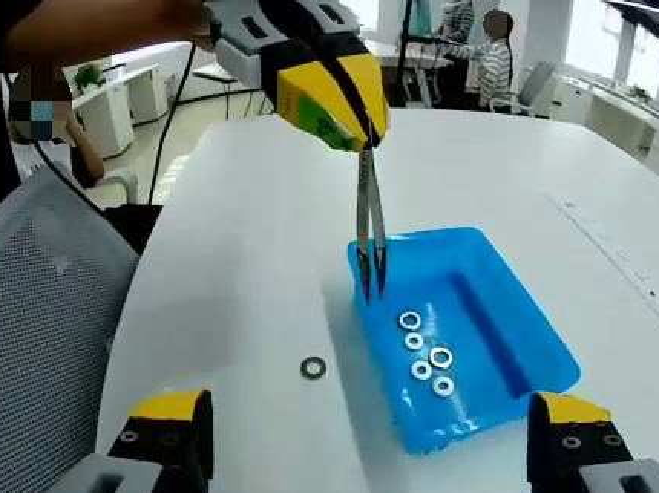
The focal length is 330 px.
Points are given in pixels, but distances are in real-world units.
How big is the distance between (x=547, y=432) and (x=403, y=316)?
0.189 meters

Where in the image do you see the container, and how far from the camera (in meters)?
(495, 322), 0.239 meters

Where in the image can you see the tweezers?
(370, 230)

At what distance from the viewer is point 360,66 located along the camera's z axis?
5.32 inches

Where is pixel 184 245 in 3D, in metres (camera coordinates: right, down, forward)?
(-0.169, -0.001, 0.350)

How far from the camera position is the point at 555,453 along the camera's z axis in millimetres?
58

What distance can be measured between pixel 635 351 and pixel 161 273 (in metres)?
0.496

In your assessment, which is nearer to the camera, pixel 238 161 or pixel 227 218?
pixel 227 218

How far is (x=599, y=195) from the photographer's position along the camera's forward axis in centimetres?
43.2

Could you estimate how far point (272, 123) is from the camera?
68.1 cm

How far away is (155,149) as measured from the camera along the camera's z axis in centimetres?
266.5

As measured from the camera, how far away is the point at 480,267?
0.263 m

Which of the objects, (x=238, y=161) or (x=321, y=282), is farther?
(x=238, y=161)

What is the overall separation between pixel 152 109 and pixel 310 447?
13.835 ft

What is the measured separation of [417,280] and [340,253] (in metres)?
0.084

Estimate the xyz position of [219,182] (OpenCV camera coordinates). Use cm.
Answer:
(-16.7, -9.5, 46.5)

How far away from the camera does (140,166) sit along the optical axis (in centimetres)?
239.2

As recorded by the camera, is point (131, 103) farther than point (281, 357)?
Yes

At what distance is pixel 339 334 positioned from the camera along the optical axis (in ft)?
0.831

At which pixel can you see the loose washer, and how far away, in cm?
(314, 368), 23.0 cm
